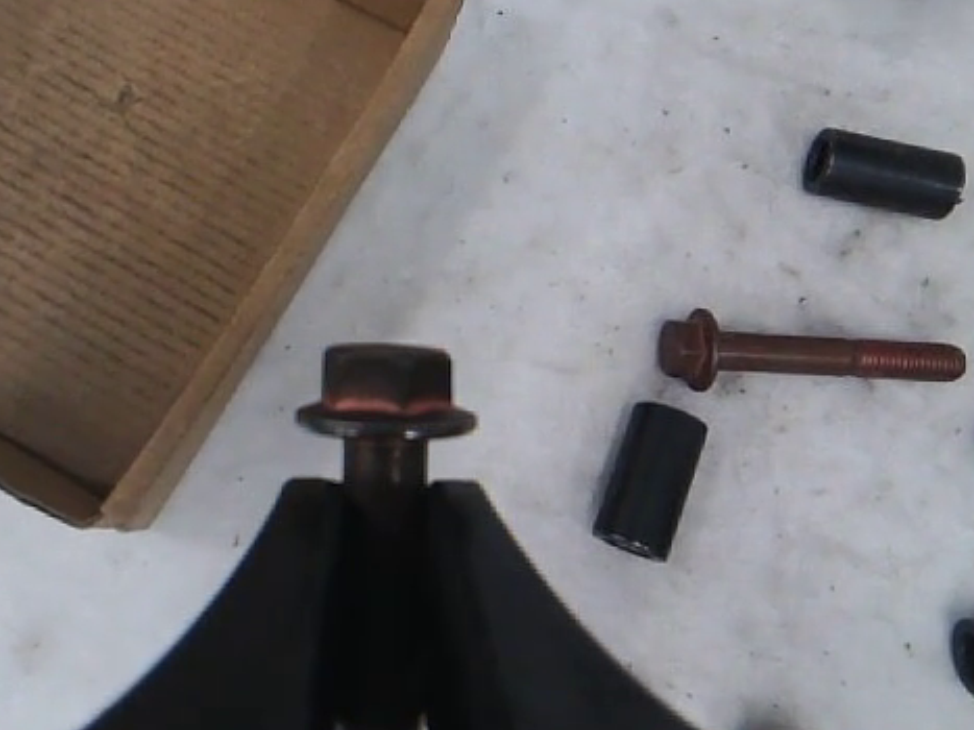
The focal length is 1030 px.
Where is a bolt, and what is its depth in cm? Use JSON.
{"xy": [697, 349], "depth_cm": 24.5}
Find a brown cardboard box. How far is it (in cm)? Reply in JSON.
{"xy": [59, 76], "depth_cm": 28.1}
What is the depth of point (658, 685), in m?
0.238
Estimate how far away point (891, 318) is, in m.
0.264
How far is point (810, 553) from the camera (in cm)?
24.7
